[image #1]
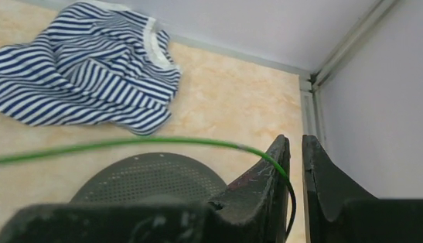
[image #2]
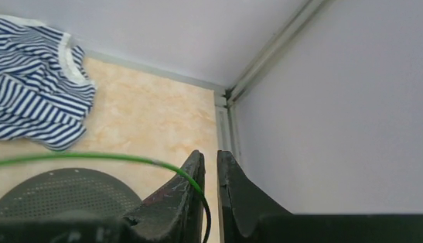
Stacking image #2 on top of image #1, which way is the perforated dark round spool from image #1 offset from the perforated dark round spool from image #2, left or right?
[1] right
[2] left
1
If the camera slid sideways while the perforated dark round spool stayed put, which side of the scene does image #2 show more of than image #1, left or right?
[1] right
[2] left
1
